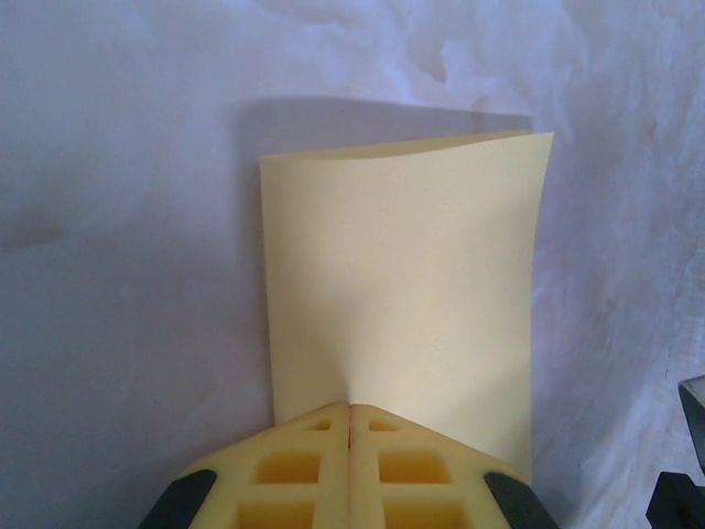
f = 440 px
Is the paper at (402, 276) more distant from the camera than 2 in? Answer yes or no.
yes

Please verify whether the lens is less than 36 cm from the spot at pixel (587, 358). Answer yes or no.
yes

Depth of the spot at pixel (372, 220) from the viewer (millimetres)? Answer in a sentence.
The camera sees the spot at pixel (372, 220) at a depth of 91 mm.

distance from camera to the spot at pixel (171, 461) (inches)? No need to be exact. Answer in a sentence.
Measured from the camera, the spot at pixel (171, 461) is 3 in away.

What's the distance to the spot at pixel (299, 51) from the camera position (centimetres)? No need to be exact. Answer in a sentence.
The camera is separated from the spot at pixel (299, 51) by 8 cm.

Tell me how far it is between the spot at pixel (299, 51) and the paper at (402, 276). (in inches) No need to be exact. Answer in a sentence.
The distance of the spot at pixel (299, 51) from the paper at (402, 276) is about 2 in.

